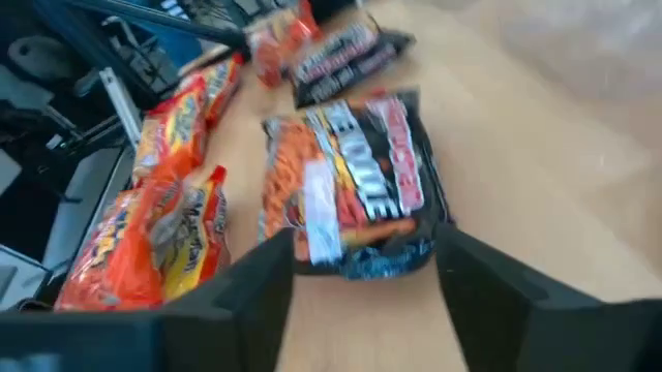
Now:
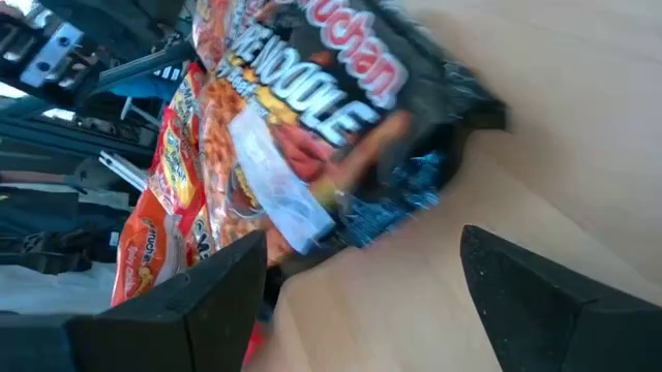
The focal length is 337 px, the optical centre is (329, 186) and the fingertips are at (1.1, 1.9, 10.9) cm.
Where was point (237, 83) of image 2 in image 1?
[322, 139]
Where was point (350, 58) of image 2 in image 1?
[402, 175]
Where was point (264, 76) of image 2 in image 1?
[343, 149]
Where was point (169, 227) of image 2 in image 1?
[184, 186]
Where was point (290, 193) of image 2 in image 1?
[327, 227]
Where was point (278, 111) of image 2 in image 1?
[345, 177]
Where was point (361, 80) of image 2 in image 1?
[399, 190]
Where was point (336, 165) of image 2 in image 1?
[363, 228]
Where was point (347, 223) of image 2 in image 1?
[348, 261]
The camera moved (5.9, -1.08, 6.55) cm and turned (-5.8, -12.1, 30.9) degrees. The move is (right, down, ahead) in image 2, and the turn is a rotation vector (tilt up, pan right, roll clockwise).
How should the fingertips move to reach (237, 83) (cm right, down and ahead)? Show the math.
Same point in image 1: (322, 139)
Lens distortion: small
Corrected for the turn = (322, 139) rotated by (5.8, 12.1, -30.9) degrees = (358, 96)
Disparity in x = 358 − 237 = 121 px
Pixels from centre = 358 − 329 = 29 px
Depth = (focal length × move right − pixels from centre × move ahead) ÷ disparity = (337 × 5.9 − 29 × 6.55) ÷ 121 = (1988.3 − 189.95) ÷ 121 = 1798.35 ÷ 121 = 14.9 cm
Right of the camera = (x − centre x) × depth ÷ focal length = (237 − 329) × 14.9 ÷ 337 = -4.1 cm
Down from the camera = (y − centre y) × depth ÷ focal length = (83 − 186) × 14.9 ÷ 337 = -4.6 cm
Offset = (right, down, depth) − fingertips = (-4.1, -4.6, 14.9) − (1.1, 1.9, 10.9) = (-5.2, -6.5, 4.0) cm
Between the fingers? no
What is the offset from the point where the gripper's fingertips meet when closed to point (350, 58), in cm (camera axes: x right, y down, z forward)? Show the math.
Same point in image 1: (402, 175)
Lens distortion: small
Corrected for the turn = (402, 175) rotated by (5.8, 12.1, -30.9) degrees = (452, 81)
Disparity in x = 452 − 350 = 102 px
Pixels from centre = 452 − 329 = 123 px
Depth = (focal length × move right − pixels from centre × move ahead) ÷ disparity = (337 × 5.9 − 123 × 6.55) ÷ 102 = (1988.3 − 805.65) ÷ 102 = 1182.65 ÷ 102 = 11.6 cm
Right of the camera = (x − centre x) × depth ÷ focal length = (350 − 329) × 11.6 ÷ 337 = 0.7 cm
Down from the camera = (y − centre y) × depth ÷ focal length = (58 − 186) × 11.6 ÷ 337 = -4.4 cm
Offset = (right, down, depth) − fingertips = (0.7, -4.4, 11.6) − (1.1, 1.9, 10.9) = (-0.4, -6.3, 0.7) cm
Between the fingers? no
